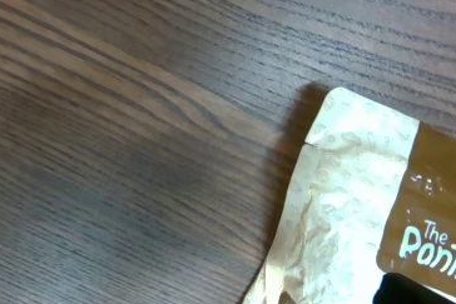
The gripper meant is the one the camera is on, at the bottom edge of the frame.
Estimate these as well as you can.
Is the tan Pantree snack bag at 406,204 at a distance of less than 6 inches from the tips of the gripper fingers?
yes
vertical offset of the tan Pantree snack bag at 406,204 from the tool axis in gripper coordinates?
1.0 inches down
